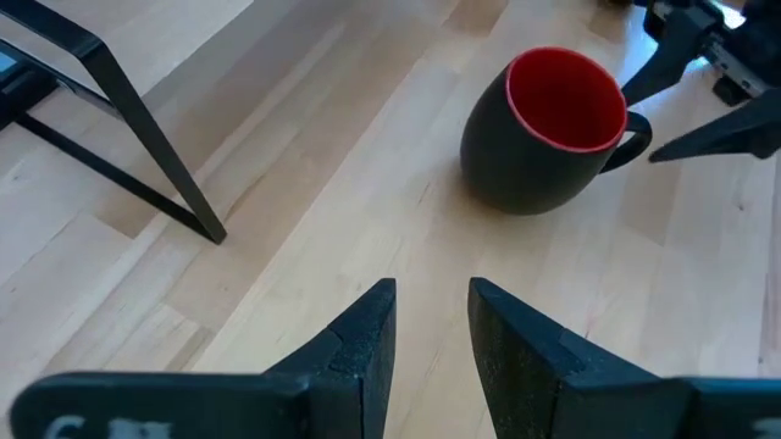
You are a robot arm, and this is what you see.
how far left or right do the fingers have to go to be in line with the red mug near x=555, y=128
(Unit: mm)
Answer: 118 mm right, more or less.
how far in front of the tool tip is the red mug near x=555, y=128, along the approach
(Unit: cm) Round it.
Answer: Approximately 22 cm.
